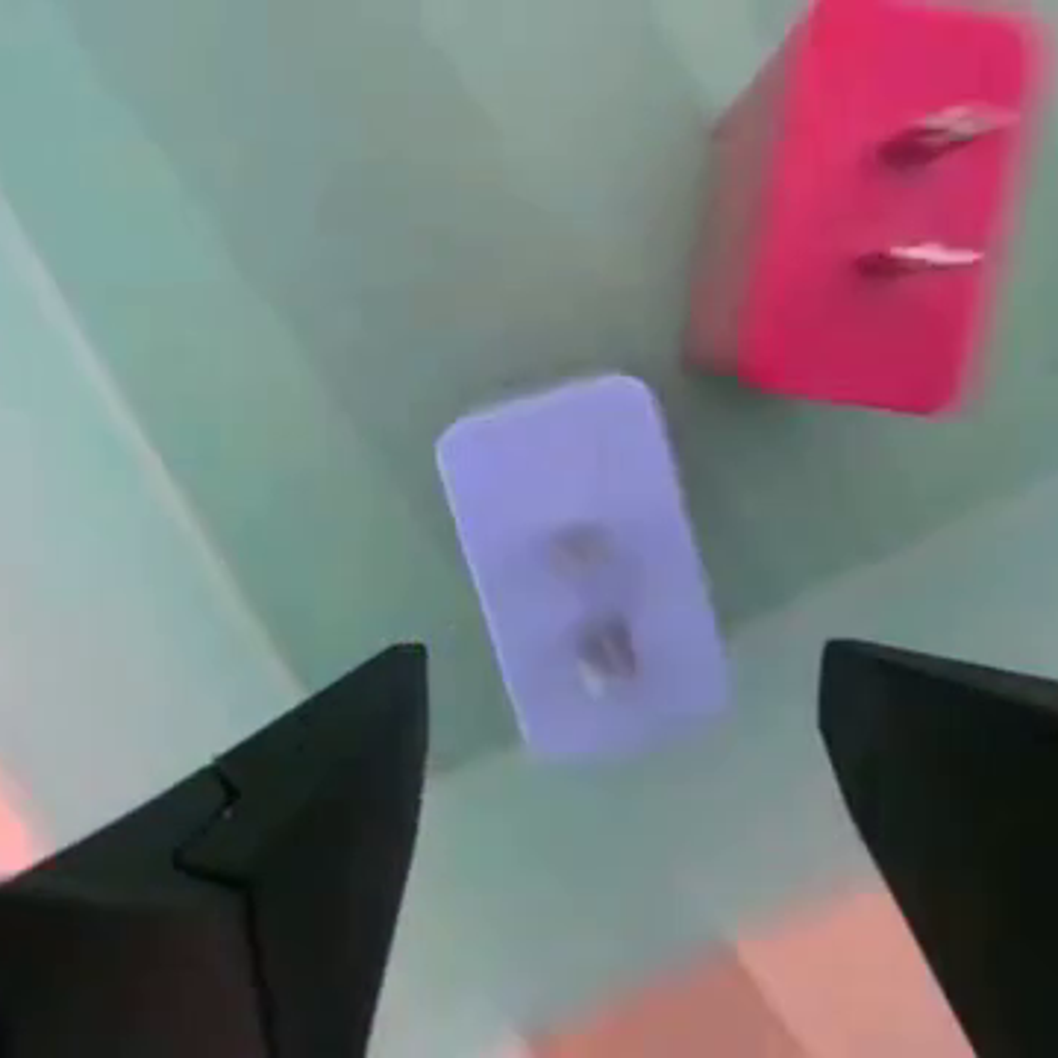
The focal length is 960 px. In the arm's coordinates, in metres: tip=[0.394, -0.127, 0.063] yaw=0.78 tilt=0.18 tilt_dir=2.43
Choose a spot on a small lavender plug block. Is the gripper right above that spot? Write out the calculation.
Small lavender plug block: pixel (580, 568)
Going straight down, the gripper lands at: (633, 654)
Error right in the picture ≈ -0.007 m
Error up in the picture ≈ 0.011 m
Picture right, in the arm's axes = (cos(yaw), sin(yaw)) = (cos(0.78), sin(0.78)) = (0.711, 0.703)
Picture up, in the arm's axes = (-sin(yaw), cos(yaw)) = (-0.703, 0.711)
Move = error right × picture right + error up × picture up = -0.007 × (0.711, 0.703) + 0.011 × (-0.703, 0.711) = (-0.013, 0.003) m
Target = tip + move = (0.394, -0.127) + (-0.013, 0.003) = (0.381, -0.124) m
Distance to move = √((-0.013)² + 0.003²) = 0.013 m
Lined up (within 0.02 m)? 0.013 < 0.02, so yes
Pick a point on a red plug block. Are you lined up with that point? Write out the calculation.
Red plug block: pixel (871, 207)
Going straight down, the gripper lands at: (633, 654)
Error right in the picture ≈ 0.027 m
Error up in the picture ≈ 0.055 m
Picture right, in the arm's axes = (cos(yaw), sin(yaw)) = (cos(0.78), sin(0.78)) = (0.711, 0.703)
Picture up, in the arm's axes = (-sin(yaw), cos(yaw)) = (-0.703, 0.711)
Move = error right × picture right + error up × picture up = 0.027 × (0.711, 0.703) + 0.055 × (-0.703, 0.711) = (-0.019, 0.058) m
Target = tip + move = (0.394, -0.127) + (-0.019, 0.058) = (0.375, -0.069) m
Distance to move = √((-0.019)² + 0.058²) = 0.061 m
Lined up (within 0.02 m)? 0.061 ≥ 0.02, so no
